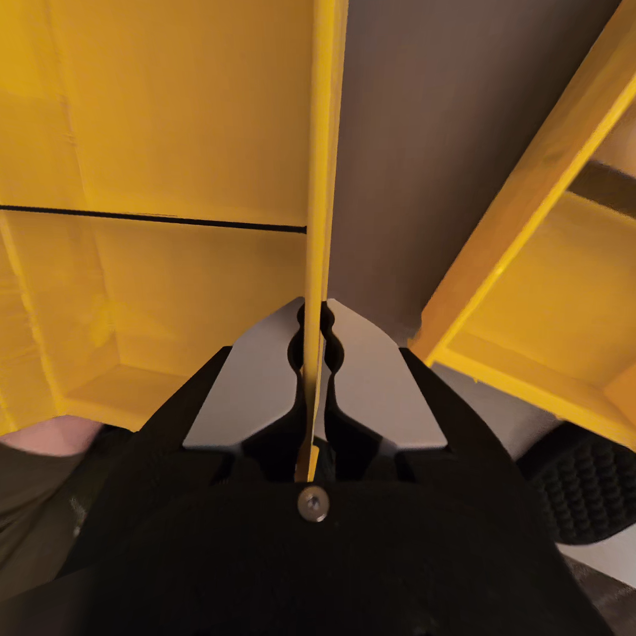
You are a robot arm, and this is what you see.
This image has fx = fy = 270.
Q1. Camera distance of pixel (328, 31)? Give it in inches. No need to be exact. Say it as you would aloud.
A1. three inches

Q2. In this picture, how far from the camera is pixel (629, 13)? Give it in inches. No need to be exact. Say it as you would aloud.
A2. five inches

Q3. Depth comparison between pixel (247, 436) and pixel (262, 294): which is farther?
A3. pixel (262, 294)

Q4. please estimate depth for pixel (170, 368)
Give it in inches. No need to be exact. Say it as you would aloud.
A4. nine inches

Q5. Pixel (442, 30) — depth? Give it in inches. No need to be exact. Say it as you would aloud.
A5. seven inches

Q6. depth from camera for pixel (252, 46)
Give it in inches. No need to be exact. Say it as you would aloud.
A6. six inches

